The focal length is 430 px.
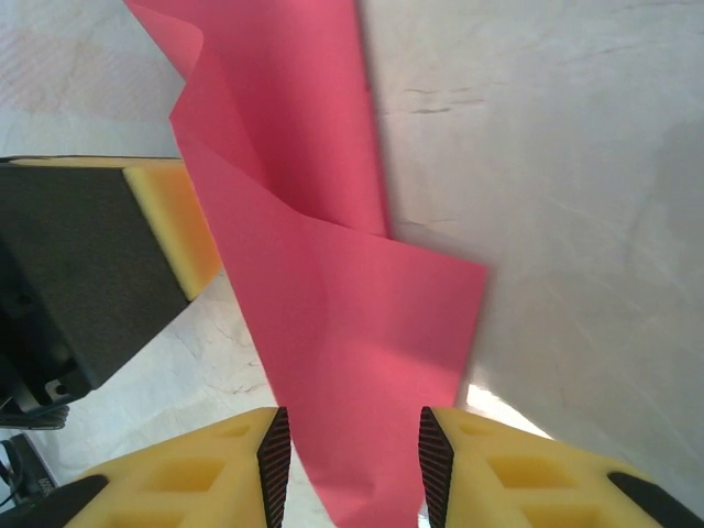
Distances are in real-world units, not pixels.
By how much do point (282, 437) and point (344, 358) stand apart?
0.141ft

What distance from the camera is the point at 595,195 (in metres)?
0.083

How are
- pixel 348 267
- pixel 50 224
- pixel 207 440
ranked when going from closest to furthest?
pixel 207 440 → pixel 50 224 → pixel 348 267

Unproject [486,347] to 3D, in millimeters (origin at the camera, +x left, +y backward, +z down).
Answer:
(-33, -102, 19)

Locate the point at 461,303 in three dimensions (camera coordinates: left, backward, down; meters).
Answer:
(-0.027, -0.103, 0.009)

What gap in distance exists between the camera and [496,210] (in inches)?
3.76

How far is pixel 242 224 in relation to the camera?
0.116 meters

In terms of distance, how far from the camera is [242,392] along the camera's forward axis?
0.169 m

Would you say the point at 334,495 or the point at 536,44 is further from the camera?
the point at 334,495

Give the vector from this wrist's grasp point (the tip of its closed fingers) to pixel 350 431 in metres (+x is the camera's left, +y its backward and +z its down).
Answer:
(0.000, -0.038, 0.015)

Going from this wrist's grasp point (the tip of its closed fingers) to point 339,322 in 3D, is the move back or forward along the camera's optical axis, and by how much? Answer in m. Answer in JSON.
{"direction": "forward", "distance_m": 0.033}

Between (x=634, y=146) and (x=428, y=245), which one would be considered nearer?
(x=634, y=146)

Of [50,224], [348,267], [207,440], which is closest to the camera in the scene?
[207,440]

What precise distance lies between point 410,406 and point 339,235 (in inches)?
1.98

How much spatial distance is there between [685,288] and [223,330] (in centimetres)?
14.5

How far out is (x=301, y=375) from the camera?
0.429 feet

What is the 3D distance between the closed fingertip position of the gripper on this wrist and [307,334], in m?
0.040

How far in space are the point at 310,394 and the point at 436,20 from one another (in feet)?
0.349

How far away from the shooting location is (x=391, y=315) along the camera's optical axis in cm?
11.5

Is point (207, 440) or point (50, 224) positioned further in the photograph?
point (50, 224)

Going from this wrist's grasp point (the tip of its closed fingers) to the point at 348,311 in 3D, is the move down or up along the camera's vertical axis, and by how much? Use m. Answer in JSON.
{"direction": "up", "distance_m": 0.022}

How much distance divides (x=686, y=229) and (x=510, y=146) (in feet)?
0.116

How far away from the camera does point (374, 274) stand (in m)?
0.116

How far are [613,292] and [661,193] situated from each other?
0.020 metres

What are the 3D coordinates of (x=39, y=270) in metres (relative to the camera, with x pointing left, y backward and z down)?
(0.071, -0.099, 0.001)

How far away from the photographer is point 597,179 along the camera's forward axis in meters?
0.082

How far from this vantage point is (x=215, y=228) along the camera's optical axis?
0.368ft
